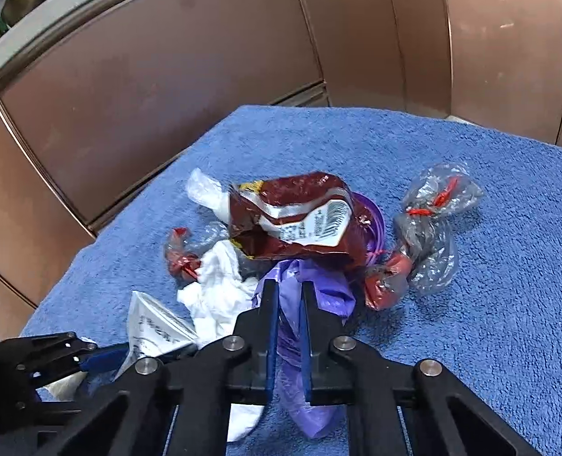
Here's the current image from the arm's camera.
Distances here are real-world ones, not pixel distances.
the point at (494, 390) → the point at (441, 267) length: 85 millimeters
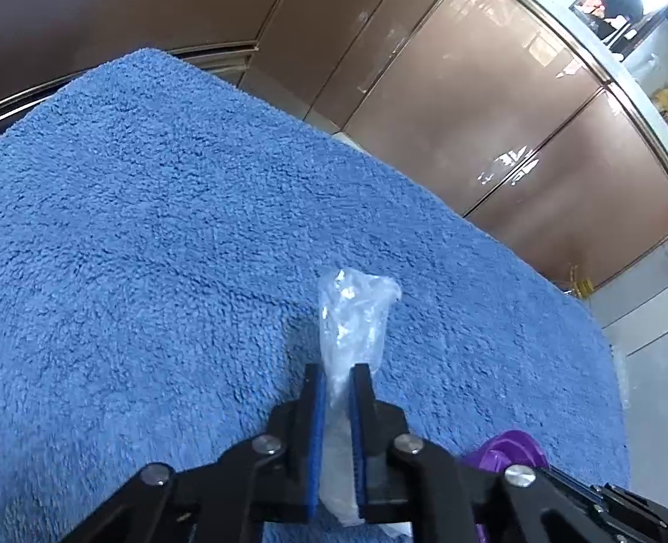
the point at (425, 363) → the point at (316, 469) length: 119 millimeters
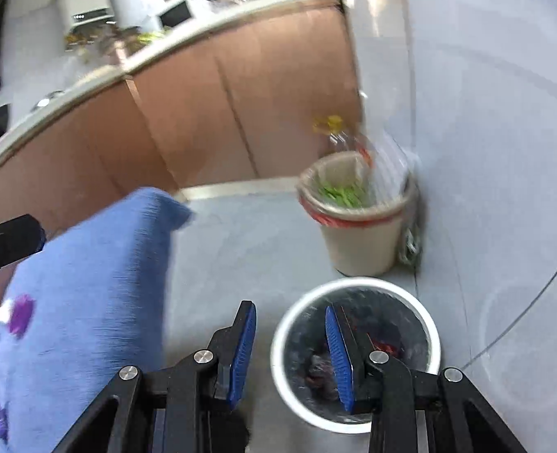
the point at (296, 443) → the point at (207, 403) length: 548 millimeters
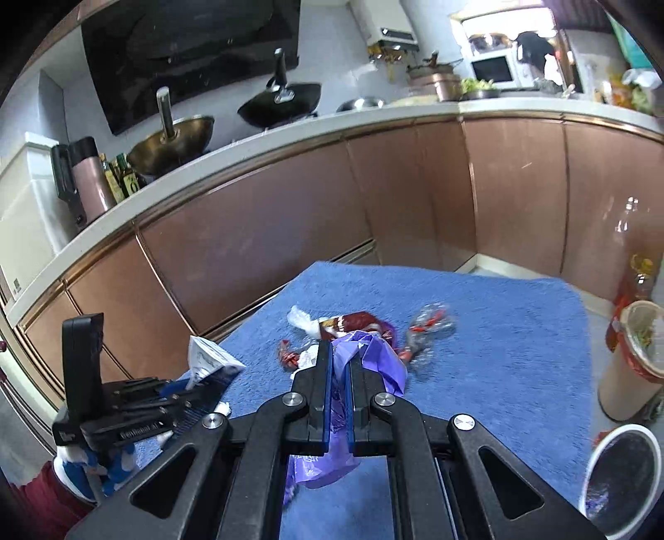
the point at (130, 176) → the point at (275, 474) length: 1071 millimeters
